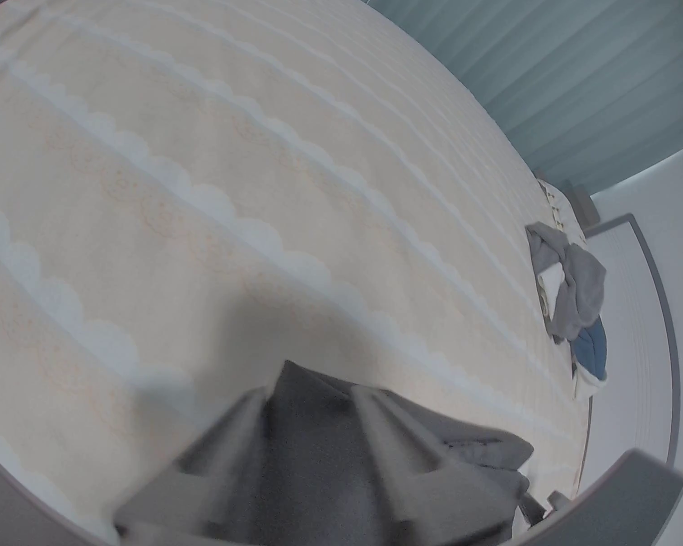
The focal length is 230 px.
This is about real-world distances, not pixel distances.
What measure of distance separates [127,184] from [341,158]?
133mm

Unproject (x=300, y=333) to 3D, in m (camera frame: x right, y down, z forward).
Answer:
(-0.019, 0.028, 0.107)

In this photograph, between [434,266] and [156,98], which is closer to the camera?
[156,98]

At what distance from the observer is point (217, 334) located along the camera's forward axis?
8.6cm

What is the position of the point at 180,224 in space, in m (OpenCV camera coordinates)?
(-0.071, -0.022, 0.089)

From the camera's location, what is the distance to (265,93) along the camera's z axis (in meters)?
0.139

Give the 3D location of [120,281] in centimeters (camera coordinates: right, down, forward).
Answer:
(-8.8, 0.3, 6.9)

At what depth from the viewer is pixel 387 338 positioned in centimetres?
13.5

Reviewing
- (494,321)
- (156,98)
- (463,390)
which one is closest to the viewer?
(156,98)

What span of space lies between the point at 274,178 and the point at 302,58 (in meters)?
0.171

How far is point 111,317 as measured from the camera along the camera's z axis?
6.4cm

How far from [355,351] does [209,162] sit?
0.126m

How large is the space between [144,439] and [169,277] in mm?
67

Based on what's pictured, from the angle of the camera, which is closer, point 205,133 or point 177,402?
point 177,402

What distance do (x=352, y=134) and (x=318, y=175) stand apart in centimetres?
6.7

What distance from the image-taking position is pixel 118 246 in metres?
0.071

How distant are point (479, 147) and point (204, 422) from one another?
1.881 ft

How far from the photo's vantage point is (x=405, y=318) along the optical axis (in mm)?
147

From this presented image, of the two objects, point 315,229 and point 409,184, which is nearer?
point 315,229

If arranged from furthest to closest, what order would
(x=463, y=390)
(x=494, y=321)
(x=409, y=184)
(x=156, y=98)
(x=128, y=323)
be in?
(x=494, y=321) > (x=409, y=184) > (x=463, y=390) > (x=156, y=98) > (x=128, y=323)

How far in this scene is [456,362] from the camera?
167 millimetres

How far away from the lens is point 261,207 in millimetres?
113

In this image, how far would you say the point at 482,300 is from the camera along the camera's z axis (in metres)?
0.214
